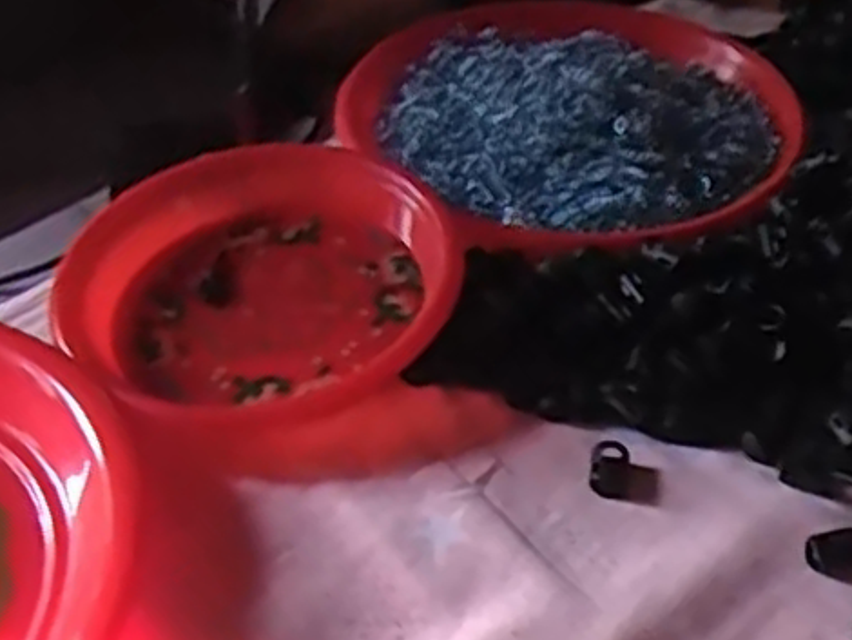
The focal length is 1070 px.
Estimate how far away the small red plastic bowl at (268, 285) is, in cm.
45.6
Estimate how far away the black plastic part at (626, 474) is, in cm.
40.4
